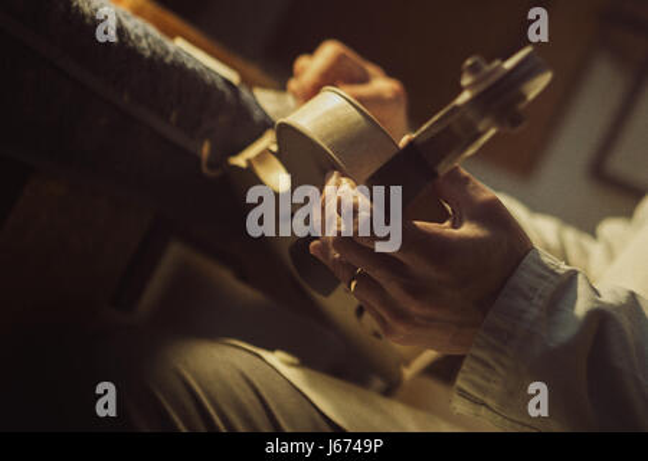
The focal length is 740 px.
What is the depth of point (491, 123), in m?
0.422
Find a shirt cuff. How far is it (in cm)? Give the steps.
Location: (507, 346)
Endpoints: (483, 417), (540, 249)
Size in pixels = sqrt((540 - 483)**2 + (417 - 249)**2) = 177 px
True size ~ 11.0 cm
Distance = focal length * true size / size in pixels = 740 * 11.0 / 177 = 46.0 cm
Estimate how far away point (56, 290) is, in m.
0.649
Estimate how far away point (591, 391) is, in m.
0.452
